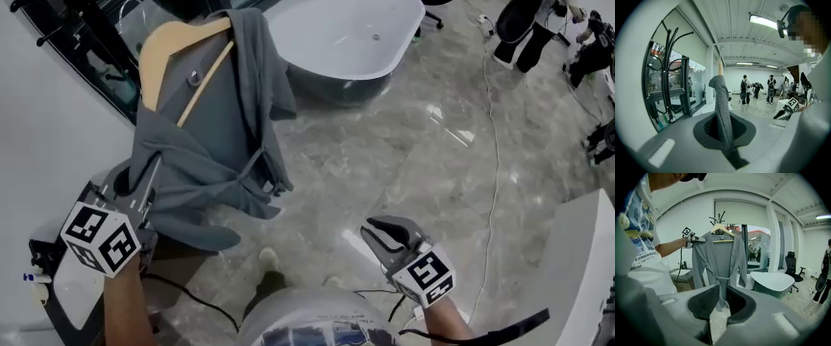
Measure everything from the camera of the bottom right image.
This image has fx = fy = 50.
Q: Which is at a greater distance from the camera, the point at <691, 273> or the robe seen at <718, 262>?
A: the point at <691, 273>
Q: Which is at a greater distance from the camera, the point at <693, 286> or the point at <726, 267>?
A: the point at <693, 286>
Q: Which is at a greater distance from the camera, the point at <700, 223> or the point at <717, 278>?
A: the point at <700, 223>
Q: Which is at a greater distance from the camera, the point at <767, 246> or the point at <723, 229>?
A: the point at <767, 246>
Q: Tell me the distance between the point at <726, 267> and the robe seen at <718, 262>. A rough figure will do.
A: 3 inches
